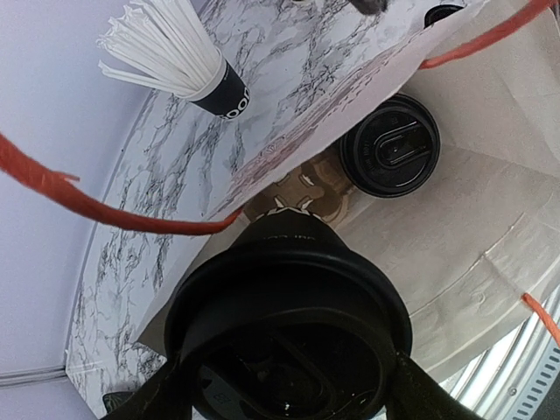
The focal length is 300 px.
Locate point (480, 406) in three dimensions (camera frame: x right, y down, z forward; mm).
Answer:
(235, 229, 250)

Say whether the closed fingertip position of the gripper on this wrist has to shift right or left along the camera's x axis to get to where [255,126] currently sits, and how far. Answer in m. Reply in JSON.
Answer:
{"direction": "left", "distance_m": 0.047}

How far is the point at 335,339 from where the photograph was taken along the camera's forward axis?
0.075 metres

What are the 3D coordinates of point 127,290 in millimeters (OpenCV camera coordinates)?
(-301, 141, 496)

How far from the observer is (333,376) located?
78 millimetres

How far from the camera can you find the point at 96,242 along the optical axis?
0.560 meters

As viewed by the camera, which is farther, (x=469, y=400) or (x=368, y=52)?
(x=368, y=52)

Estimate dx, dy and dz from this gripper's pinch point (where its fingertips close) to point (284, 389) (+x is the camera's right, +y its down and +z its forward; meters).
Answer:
(-0.001, 0.001, -0.011)

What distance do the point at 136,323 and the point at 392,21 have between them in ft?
2.207

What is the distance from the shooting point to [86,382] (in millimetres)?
532

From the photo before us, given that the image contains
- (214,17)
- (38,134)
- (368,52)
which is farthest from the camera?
(214,17)

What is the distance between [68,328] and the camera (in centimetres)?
58.6

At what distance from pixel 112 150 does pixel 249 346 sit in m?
0.651

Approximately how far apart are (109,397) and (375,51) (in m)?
0.794

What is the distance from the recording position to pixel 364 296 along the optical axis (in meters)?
0.079

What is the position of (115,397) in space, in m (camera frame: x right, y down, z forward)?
(-0.346, 0.368, 0.453)

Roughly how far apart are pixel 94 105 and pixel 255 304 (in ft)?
2.035

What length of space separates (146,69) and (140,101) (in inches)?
12.11

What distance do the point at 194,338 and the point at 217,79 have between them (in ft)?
1.148

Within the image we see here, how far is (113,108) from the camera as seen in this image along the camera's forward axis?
20.95 inches

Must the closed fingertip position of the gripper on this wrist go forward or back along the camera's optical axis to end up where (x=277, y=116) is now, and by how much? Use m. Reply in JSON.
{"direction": "forward", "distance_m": 0.327}

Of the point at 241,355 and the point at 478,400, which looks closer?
the point at 241,355

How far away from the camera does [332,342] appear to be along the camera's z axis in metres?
0.075

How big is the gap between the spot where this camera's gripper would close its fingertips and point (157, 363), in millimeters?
462

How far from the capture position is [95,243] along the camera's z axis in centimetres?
56.1

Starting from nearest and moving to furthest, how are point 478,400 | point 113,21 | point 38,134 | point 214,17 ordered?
point 478,400 < point 113,21 < point 38,134 < point 214,17

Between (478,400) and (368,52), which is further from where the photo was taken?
(368,52)
